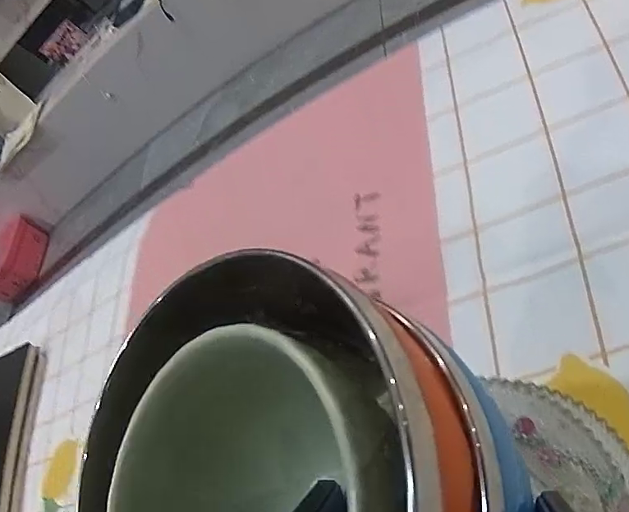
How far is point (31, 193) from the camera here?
75.07 inches

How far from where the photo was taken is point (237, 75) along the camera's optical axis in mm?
1592

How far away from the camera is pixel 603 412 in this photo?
0.226 m

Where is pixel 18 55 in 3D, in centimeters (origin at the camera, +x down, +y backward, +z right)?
(-68.7, -180.7, -100.3)

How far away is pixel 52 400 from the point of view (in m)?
0.561

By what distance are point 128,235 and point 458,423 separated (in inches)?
20.89

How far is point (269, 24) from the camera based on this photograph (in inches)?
57.57

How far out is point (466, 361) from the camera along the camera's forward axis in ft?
0.921

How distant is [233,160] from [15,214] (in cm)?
175.5

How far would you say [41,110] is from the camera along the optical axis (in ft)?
5.683

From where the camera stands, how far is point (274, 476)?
0.148 metres

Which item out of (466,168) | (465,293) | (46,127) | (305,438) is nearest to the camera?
(305,438)

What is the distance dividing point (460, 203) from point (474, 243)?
3.0cm

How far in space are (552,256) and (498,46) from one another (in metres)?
0.170

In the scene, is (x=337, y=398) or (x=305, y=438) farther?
(x=305, y=438)

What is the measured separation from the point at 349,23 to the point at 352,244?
3.750 ft

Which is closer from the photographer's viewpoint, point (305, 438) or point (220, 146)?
point (305, 438)

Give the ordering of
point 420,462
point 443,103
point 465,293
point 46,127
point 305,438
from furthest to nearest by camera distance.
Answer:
1. point 46,127
2. point 443,103
3. point 465,293
4. point 305,438
5. point 420,462

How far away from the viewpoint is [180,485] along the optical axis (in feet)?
0.490

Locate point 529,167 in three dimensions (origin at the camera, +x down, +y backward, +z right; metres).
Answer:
(-0.050, -0.312, 0.112)

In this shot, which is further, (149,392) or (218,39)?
(218,39)

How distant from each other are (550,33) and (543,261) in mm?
167

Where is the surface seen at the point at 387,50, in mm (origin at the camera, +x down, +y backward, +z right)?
(-427, -1220, 136)
